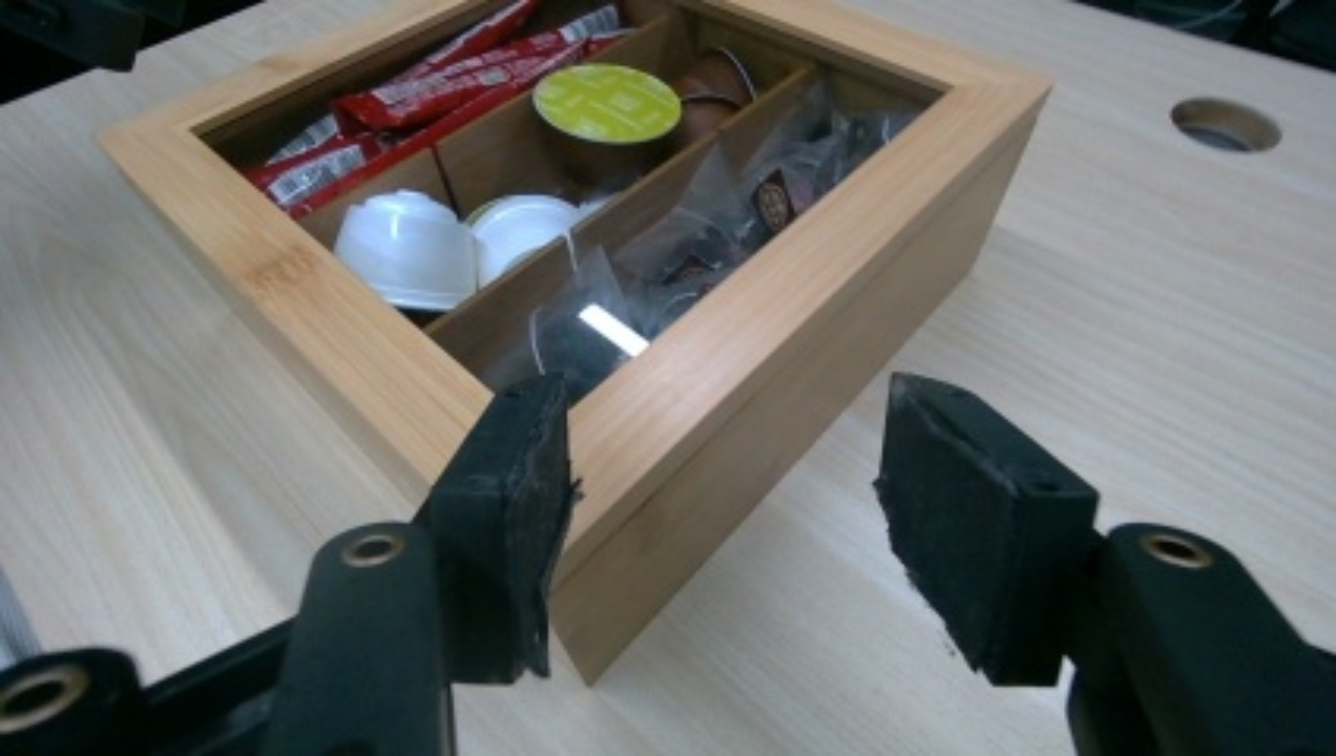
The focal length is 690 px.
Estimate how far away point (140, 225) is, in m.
0.334
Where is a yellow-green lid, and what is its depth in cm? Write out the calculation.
Location: (606, 102)
Edge pixels: (537, 103), (679, 103)
Size in the image = 679 − 537 = 142 px
Physical size ≈ 5.2 cm
Distance from the camera = focal length × physical size ÷ size in the image = 690 × 5.2 ÷ 142 = 25.3 cm
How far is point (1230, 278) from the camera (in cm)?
28.7
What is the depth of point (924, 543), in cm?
8.7
